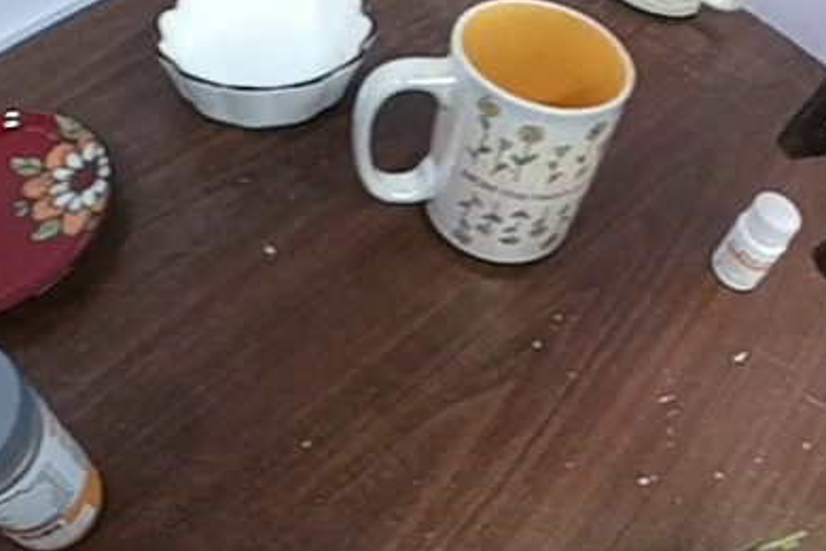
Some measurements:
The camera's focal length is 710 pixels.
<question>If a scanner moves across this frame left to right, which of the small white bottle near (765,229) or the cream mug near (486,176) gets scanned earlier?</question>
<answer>the cream mug</answer>
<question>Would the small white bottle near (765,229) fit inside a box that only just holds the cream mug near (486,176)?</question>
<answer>yes</answer>
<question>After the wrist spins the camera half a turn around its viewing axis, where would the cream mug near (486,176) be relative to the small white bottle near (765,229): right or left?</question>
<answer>right</answer>
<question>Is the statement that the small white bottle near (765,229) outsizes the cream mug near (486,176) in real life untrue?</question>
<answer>yes</answer>
